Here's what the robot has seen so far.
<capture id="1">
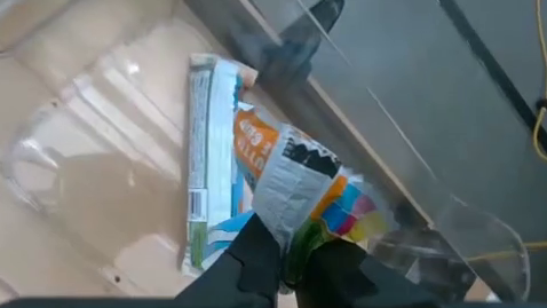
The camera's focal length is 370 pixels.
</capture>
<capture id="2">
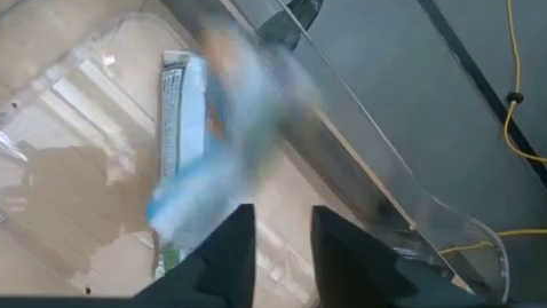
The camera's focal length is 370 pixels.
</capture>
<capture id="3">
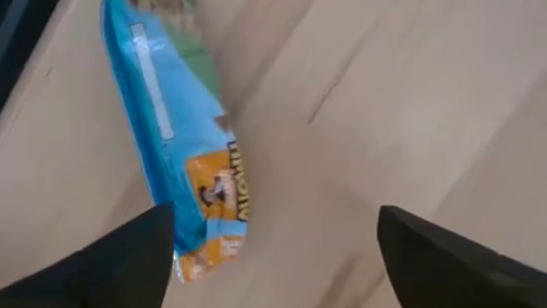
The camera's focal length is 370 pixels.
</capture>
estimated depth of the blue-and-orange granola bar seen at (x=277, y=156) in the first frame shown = 0.090 m.
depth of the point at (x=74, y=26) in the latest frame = 0.153 m.
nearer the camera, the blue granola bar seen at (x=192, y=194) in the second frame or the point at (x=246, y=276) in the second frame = The point at (x=246, y=276) in the second frame.
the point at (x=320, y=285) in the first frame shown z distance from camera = 0.067 m.
